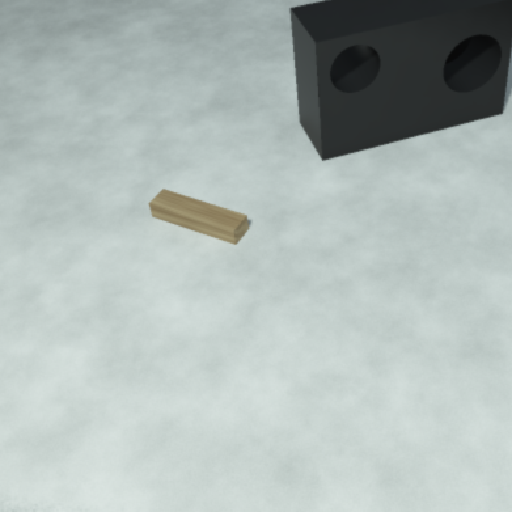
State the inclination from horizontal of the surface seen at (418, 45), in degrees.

90°

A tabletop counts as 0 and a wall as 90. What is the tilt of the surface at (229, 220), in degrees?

0°

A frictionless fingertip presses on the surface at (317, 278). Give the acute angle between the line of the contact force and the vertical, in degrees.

0°

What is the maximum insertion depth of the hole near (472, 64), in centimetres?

5 centimetres

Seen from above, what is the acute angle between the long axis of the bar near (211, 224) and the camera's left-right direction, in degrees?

30°

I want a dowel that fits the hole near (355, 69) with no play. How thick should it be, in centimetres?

4 centimetres

